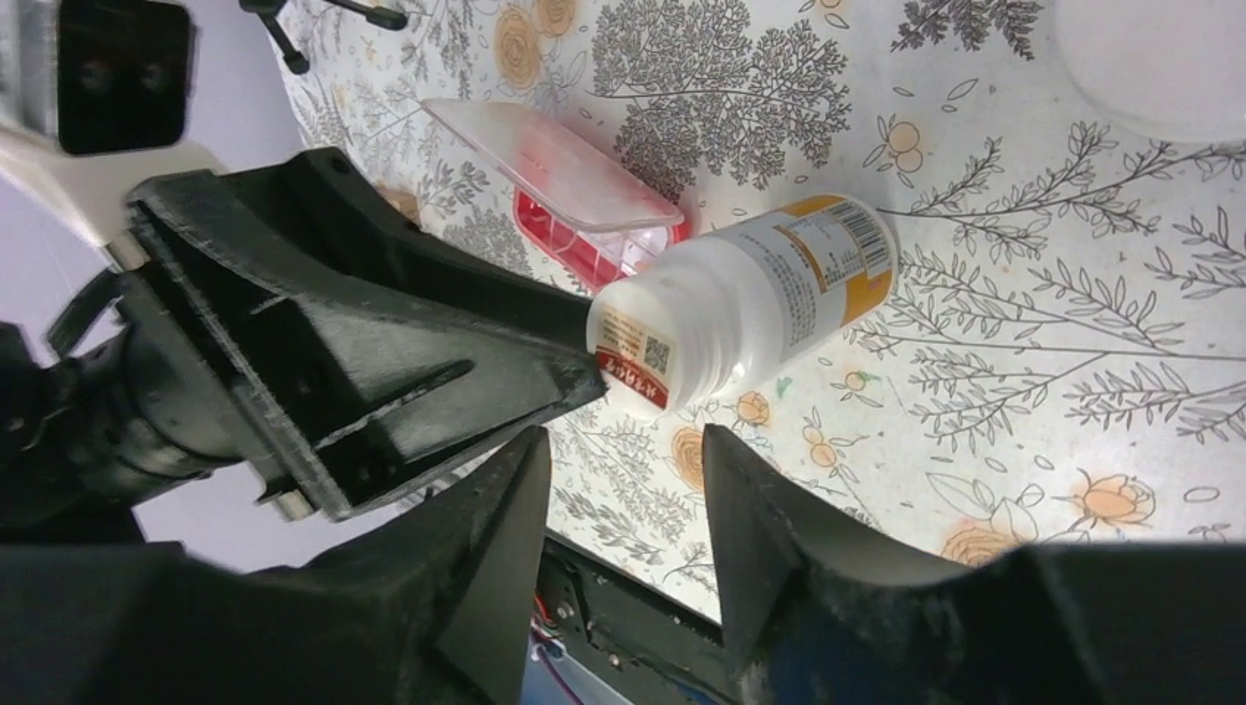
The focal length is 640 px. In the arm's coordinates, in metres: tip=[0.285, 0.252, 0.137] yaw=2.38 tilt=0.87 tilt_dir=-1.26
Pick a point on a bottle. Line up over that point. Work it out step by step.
Bottle: pixel (745, 294)
Spot straight below the gripper: (764, 360)
Offset right in the image ≈ -0.007 m
Offset up in the image ≈ 0.019 m
Image right, in the arm's axes = (cos(yaw), sin(yaw)) = (cos(2.38), sin(2.38)) = (-0.724, 0.690)
Image up, in the arm's axes = (-sin(yaw), cos(yaw)) = (-0.690, -0.724)
Move = offset right × image right + offset up × image up = -0.007 × (-0.724, 0.690) + 0.019 × (-0.690, -0.724) = (-0.008, -0.019) m
Goal = tip + move = (0.285, 0.252) + (-0.008, -0.019) = (0.277, 0.233) m
Length of the move = √((-0.008)² + (-0.019)²) = 0.021 m
Lined up before moving (within 0.02 m)? 0.021 ≥ 0.02, so no
